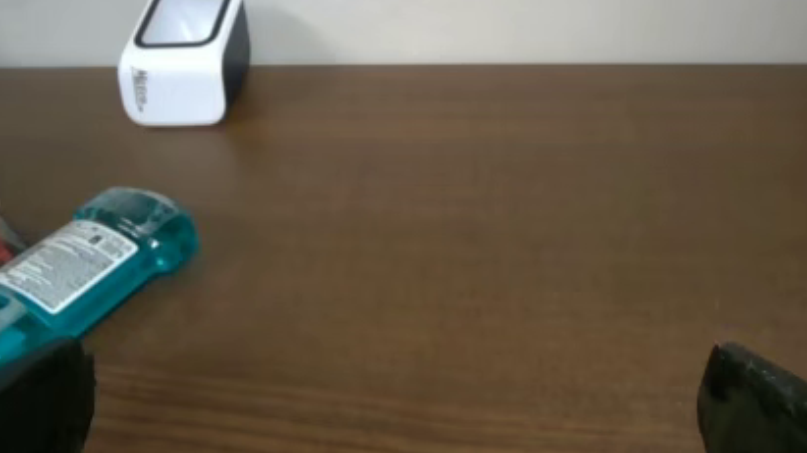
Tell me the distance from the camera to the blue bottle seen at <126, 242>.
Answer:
about 35.3 cm
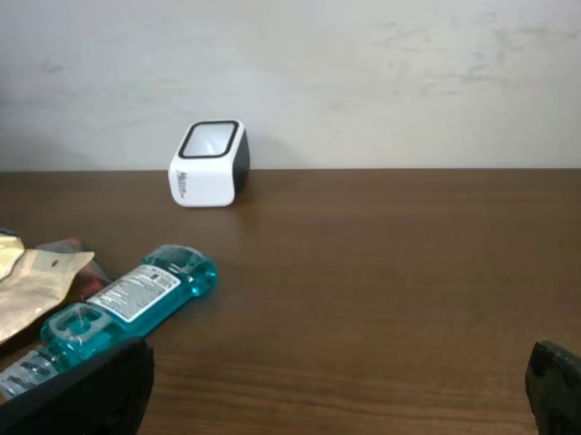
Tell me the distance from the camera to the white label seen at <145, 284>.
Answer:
about 34.2 cm
